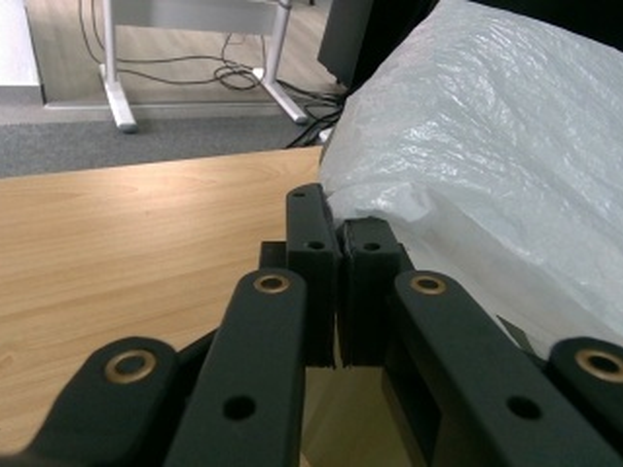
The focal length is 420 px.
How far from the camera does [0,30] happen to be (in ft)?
4.37

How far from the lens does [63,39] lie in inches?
75.09

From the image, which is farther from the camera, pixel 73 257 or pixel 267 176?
pixel 267 176

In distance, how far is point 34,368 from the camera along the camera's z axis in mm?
277

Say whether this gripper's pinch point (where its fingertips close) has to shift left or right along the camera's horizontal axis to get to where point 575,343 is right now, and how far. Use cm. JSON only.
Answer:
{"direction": "right", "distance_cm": 3.6}

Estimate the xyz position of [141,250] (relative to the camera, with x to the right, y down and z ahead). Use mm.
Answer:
(-152, 15, 374)

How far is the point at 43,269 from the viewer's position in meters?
0.33

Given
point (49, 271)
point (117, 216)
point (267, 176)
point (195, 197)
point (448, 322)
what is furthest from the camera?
point (267, 176)

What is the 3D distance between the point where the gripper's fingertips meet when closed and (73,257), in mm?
316

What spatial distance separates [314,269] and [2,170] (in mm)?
1504

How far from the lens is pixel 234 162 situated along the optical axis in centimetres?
51.0

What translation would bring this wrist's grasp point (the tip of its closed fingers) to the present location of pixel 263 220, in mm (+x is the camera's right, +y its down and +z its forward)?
(-53, -9, 337)

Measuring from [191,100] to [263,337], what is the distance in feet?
6.36

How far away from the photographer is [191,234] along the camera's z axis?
404 mm

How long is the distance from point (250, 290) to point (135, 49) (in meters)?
2.33

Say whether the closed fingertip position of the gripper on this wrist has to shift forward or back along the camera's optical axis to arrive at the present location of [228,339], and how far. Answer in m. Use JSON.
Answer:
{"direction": "back", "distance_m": 0.045}

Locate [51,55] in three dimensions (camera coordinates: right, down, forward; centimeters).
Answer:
(-111.9, -76.7, 177.7)

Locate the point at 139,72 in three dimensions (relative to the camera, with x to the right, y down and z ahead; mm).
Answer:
(-782, -728, 1889)

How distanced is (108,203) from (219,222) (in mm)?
108

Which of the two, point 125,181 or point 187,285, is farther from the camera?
point 125,181

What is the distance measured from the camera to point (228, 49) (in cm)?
228.4

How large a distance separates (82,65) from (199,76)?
0.50m

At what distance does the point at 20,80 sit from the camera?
1.45m

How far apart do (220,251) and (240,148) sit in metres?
1.34

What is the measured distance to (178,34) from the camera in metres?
2.30

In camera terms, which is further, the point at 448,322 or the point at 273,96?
the point at 273,96

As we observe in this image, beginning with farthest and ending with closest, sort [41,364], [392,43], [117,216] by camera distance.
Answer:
[392,43], [117,216], [41,364]
